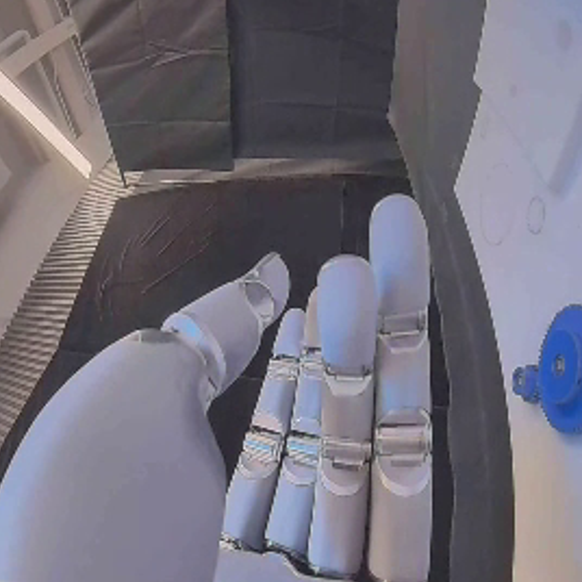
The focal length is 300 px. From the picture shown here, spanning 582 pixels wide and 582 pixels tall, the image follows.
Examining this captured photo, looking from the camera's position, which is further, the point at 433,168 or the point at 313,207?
the point at 313,207

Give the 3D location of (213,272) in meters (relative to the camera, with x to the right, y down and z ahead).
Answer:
(-0.280, -0.059, 1.081)

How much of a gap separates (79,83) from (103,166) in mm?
1090

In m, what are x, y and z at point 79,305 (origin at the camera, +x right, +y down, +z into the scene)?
(-0.898, 0.010, 1.061)

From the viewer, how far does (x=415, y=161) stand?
1.729ft

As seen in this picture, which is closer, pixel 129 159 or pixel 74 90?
pixel 129 159

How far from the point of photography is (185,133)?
114.2 centimetres

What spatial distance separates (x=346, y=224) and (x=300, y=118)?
38.6 cm

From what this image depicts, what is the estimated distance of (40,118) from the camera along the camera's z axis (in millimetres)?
1173

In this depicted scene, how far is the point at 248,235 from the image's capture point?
116.3cm

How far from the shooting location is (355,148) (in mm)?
1292

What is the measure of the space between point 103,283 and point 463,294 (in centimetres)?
126.0

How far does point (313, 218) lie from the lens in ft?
3.940

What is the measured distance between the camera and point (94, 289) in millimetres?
1093

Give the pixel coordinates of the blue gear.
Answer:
[570,370]

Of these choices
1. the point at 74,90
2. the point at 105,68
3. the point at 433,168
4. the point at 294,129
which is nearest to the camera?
the point at 433,168

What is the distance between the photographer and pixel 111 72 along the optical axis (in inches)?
35.37

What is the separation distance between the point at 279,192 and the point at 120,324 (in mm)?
788
